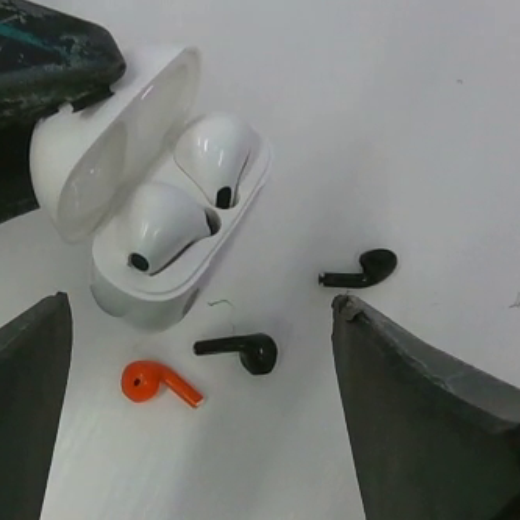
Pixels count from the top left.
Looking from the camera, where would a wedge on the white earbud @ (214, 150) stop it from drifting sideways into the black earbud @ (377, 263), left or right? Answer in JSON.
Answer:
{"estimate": "right"}
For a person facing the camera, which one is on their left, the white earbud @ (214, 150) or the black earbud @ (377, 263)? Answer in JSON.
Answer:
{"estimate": "the black earbud"}
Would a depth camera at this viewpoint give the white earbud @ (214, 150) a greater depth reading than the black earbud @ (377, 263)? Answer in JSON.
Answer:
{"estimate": "no"}
